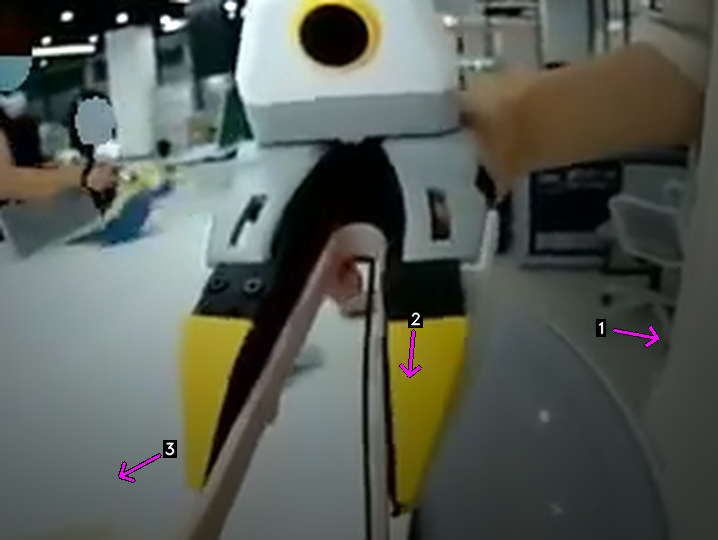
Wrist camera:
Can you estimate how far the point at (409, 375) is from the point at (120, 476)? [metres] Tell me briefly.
Close to 0.547 meters.
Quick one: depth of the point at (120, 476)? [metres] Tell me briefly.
0.561 meters, roughly.
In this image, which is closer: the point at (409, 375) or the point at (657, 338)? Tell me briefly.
The point at (409, 375) is in front.
